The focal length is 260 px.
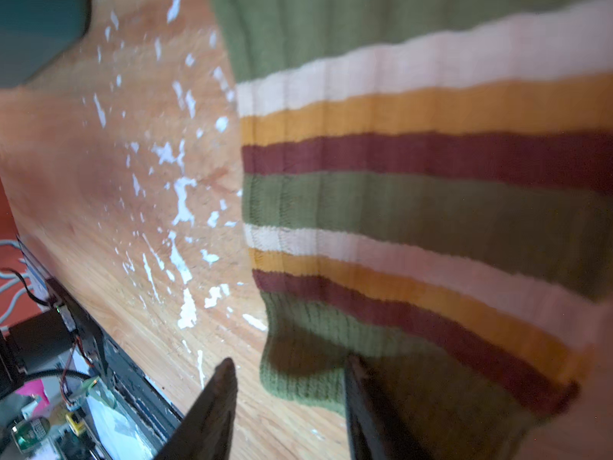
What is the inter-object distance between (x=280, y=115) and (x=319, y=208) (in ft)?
0.10

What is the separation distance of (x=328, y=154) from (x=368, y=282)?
39 mm

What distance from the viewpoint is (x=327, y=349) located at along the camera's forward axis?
99mm

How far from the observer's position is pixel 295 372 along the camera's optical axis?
103 millimetres

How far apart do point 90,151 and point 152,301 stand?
0.391 ft

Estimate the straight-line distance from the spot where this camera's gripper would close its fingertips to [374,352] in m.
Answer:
0.03

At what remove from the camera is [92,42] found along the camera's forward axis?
14.6 centimetres

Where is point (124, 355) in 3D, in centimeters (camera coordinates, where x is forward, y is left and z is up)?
(28.6, 20.7, -13.3)

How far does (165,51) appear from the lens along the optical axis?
11.4 centimetres

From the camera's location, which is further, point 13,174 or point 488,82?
point 13,174

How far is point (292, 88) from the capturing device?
77 mm

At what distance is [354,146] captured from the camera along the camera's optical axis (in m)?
0.07

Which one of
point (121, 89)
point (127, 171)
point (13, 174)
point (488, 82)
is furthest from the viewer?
point (13, 174)

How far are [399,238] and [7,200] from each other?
0.75 meters

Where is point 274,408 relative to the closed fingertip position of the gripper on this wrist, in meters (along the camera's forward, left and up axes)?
(0.046, 0.011, -0.042)

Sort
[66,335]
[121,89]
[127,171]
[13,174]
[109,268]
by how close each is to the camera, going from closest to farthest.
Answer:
[121,89] < [127,171] < [109,268] < [66,335] < [13,174]

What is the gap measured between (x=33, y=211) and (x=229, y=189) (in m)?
0.43

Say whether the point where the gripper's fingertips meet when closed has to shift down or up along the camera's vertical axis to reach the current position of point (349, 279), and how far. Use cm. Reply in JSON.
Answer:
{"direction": "up", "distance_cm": 3.3}

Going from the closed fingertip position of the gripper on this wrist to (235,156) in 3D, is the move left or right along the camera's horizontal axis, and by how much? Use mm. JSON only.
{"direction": "left", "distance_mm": 24}

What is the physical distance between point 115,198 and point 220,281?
11.8cm

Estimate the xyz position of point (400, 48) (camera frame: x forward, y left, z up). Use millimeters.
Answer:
(61, -22, 40)

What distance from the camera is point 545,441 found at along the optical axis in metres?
0.07

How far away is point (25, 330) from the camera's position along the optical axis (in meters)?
0.31

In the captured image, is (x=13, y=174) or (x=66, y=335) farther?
(x=13, y=174)

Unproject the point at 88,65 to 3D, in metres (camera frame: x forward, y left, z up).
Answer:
(0.156, 0.141, 0.099)

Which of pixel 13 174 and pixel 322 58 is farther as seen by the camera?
pixel 13 174

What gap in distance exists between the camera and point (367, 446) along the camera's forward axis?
7.8cm
